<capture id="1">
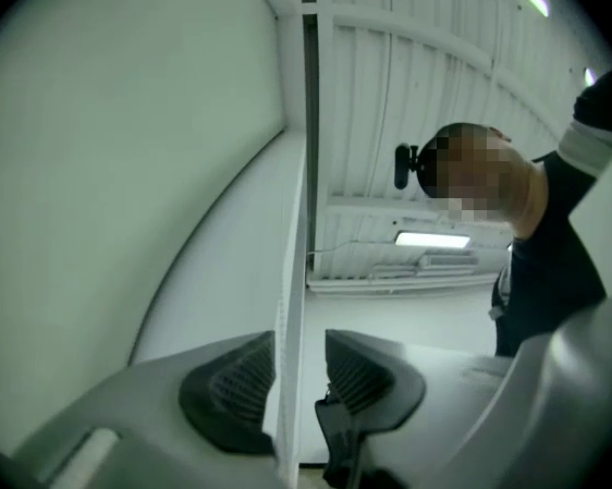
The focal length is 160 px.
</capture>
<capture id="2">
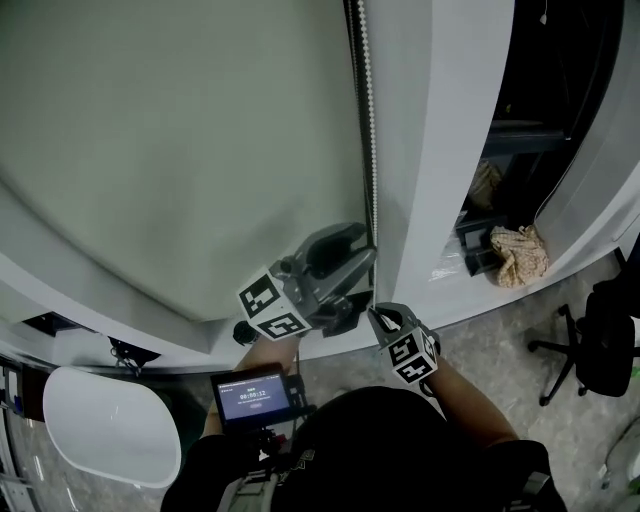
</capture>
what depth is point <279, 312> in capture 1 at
177 millimetres.
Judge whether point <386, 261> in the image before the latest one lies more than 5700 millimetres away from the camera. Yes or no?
No.
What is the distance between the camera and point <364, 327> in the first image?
2210 millimetres.
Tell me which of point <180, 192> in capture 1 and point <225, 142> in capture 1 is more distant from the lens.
Point <225, 142> in capture 1.
